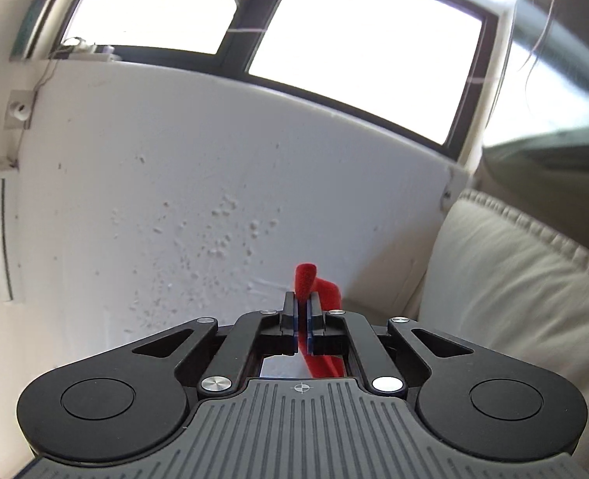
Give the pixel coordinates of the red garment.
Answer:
(307, 279)

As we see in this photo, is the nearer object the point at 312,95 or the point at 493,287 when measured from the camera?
the point at 493,287

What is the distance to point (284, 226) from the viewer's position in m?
0.608

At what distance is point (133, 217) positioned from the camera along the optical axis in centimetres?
71.4

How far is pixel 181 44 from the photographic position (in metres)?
0.647

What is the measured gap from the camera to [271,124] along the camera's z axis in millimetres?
565

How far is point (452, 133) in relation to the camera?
0.567 meters

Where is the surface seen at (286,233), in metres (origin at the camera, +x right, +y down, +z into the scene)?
(-0.017, -0.013, 0.611)

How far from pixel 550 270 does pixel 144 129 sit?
0.828 meters

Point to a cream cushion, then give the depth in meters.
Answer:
(524, 284), 0.192 meters

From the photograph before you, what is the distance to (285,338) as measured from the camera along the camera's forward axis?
0.093m

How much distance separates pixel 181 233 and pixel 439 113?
2.260 feet

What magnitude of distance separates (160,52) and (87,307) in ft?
3.046

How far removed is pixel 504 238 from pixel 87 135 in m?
1.050

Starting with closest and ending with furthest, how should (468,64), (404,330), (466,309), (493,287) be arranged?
(404,330) → (493,287) → (466,309) → (468,64)

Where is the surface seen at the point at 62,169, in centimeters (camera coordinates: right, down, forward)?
(-83.5, -24.7, 77.6)

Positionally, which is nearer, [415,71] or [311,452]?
[311,452]

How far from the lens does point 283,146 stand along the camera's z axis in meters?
0.569

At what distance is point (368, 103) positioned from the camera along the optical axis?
24.28 inches
